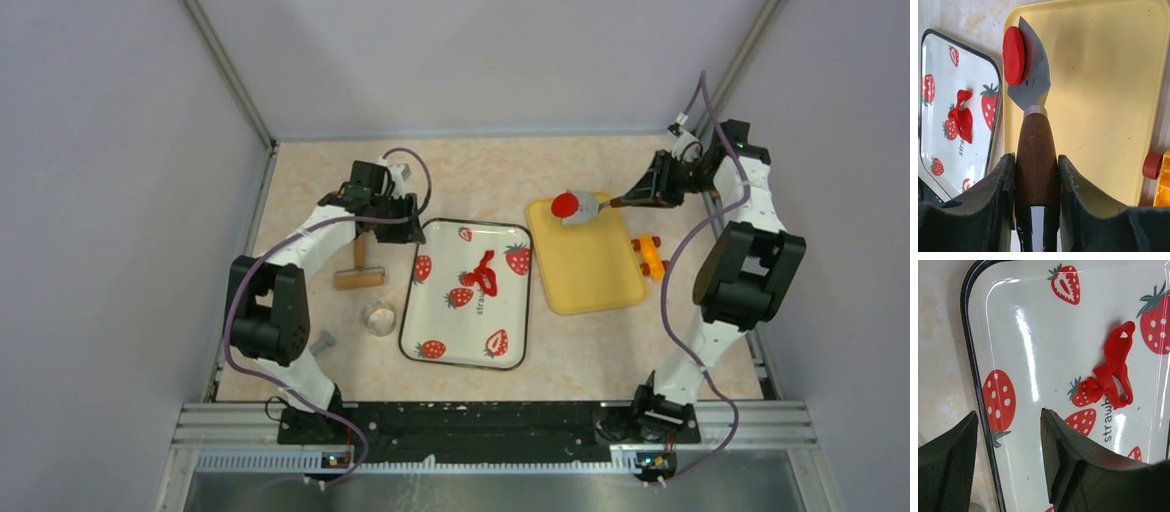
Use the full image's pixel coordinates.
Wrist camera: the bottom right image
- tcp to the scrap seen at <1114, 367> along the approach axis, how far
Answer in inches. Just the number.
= 3.8
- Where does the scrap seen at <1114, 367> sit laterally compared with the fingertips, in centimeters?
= right: 11.4
